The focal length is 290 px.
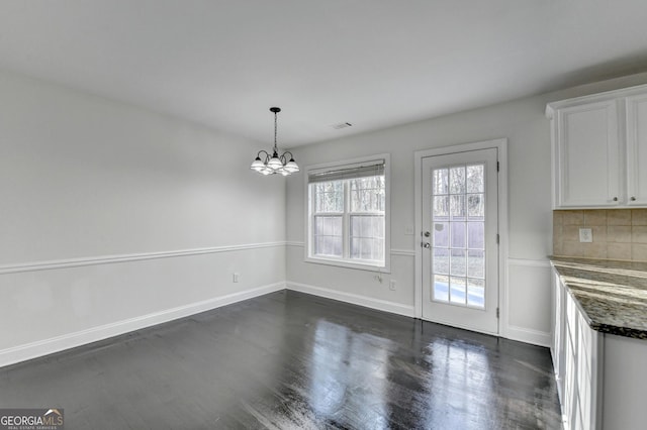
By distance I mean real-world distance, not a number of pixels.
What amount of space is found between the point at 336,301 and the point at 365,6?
12.4 ft

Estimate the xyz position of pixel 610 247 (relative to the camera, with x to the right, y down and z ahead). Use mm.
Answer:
(2588, 297, 2596)

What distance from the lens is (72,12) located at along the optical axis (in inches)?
71.6

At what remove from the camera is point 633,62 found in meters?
2.35

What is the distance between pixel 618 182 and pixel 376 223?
2.56 metres

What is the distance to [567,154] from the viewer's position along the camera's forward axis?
8.34 feet

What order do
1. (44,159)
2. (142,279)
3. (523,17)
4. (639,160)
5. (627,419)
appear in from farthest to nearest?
(142,279), (44,159), (639,160), (523,17), (627,419)

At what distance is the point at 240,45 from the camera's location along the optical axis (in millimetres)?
2166

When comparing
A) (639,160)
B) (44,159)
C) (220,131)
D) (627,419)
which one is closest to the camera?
(627,419)

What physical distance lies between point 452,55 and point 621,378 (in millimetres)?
2233

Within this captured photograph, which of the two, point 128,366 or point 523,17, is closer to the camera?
point 523,17

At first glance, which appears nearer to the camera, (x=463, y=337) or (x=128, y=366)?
(x=128, y=366)

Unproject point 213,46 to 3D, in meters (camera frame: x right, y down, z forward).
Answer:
(-0.83, -1.27, 2.18)

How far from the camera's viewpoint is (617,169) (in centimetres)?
235

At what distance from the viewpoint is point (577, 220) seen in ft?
9.05

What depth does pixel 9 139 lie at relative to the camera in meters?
2.56

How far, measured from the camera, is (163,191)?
11.9 feet

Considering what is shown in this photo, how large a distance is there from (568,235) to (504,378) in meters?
1.52

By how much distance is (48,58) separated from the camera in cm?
234

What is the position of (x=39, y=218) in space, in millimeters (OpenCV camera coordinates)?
(-2666, 33, 2703)

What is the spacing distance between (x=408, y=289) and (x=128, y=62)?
3861mm

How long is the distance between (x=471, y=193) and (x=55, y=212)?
172 inches

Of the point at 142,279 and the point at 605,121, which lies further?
the point at 142,279
